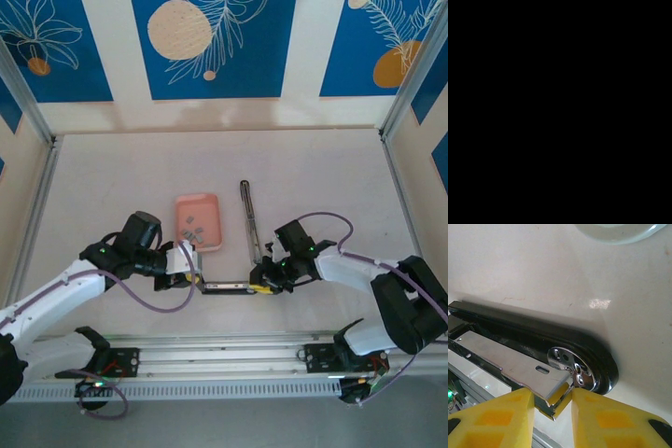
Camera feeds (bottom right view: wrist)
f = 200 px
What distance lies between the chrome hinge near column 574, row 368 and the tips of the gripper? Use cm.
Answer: approx. 1.7 centimeters
